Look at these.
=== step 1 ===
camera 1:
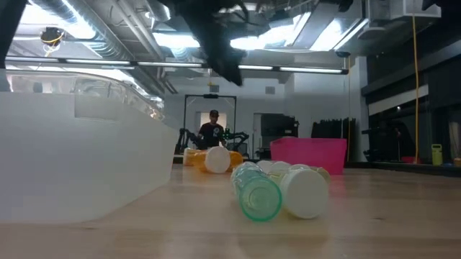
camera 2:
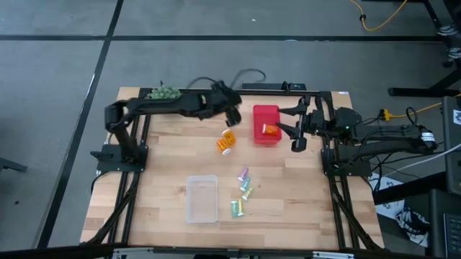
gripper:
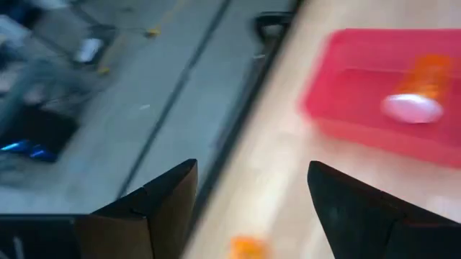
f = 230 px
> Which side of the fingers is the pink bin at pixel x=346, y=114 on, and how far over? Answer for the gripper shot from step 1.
right by 14.2 cm
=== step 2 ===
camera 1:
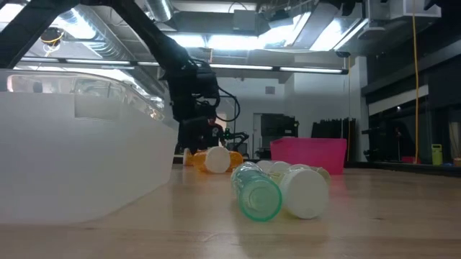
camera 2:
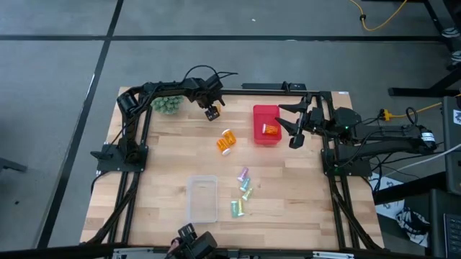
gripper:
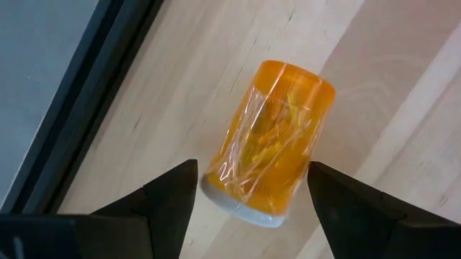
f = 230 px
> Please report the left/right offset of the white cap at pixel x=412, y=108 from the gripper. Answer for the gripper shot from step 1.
right by 18.9 cm
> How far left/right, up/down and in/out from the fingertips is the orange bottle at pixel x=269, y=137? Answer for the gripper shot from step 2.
right by 0.6 cm, up by 1.9 cm, back by 0.4 cm
